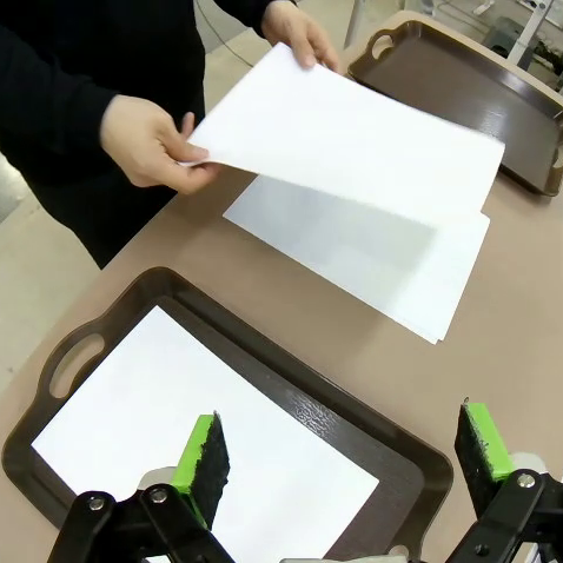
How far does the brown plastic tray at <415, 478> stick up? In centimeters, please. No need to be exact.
2 centimeters
